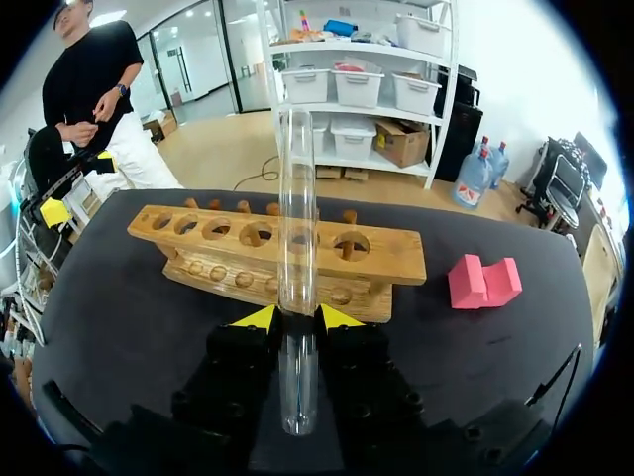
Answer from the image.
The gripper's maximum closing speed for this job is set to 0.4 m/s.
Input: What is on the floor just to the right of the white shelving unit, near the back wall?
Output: They are large blue-tinted plastic water bottles.
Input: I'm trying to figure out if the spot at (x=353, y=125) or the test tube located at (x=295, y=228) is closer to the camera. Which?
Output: test tube located at (x=295, y=228)
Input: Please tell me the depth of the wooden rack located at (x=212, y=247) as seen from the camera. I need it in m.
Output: 0.13
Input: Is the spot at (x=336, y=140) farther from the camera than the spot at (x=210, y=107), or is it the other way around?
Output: spot at (x=210, y=107)
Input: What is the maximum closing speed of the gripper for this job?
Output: The maximum closing speed is 0.4 m/s.
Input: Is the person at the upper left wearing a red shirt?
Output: No, the person's shirt is black.
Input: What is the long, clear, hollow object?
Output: A glass test tube
